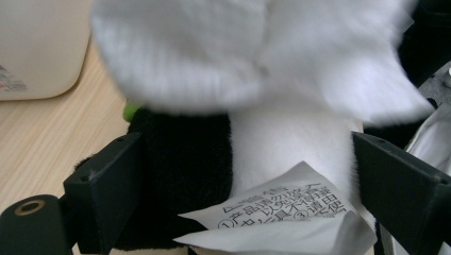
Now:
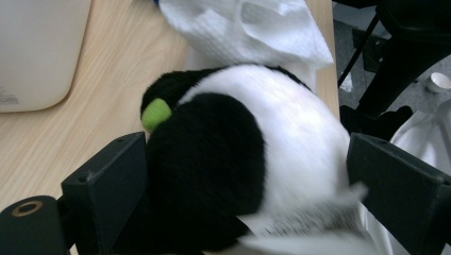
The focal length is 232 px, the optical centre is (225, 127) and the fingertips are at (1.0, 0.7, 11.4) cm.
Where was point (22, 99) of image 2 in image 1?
[31, 85]
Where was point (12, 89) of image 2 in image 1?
[20, 74]
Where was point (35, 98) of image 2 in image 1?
[44, 84]
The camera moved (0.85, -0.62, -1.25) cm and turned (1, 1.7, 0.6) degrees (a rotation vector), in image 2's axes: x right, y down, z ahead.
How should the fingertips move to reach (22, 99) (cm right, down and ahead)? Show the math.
In image 1: (31, 85)
Lens distortion: small
Corrected for the turn = (31, 85) rotated by (-1, -1.7, -0.6) degrees = (19, 90)
Shift in y = 90 − 99 = -9 px, too small to triangulate
Depth by eye ≈ 21.1 cm
Right of the camera ≈ -18.7 cm
Down from the camera ≈ -2.6 cm
From the fingertips = (right, down, depth) − fingertips = (-18.7, -2.6, 21.1) − (1.0, 0.7, 11.4) = (-19.7, -3.3, 9.7) cm
Would the fingertips close on that exact spot? no
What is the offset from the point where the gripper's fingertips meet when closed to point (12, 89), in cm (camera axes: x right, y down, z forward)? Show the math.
In image 1: (20, 74)
Lens distortion: small
Corrected for the turn = (20, 74) rotated by (-1, -1.7, -0.6) degrees = (8, 79)
Shift in y = 79 − 89 = -10 px
Pixels from centre = 79 − 127 = -48 px
Depth = (focal length × move down − pixels from centre × move ahead) ÷ shift = (232 × (-0.62) − (-48) × (-1.25)) ÷ (-10) = (-143.84 − 60) ÷ (-10) = -203.84 ÷ (-10) = 20.4 cm
Right of the camera ≈ -19.0 cm
Down from the camera ≈ -3.4 cm
From the fingertips = (right, down, depth) − fingertips = (-19.0, -3.4, 20.4) − (1.0, 0.7, 11.4) = (-20.0, -4.1, 9.0) cm
Would the fingertips close on that exact spot? no
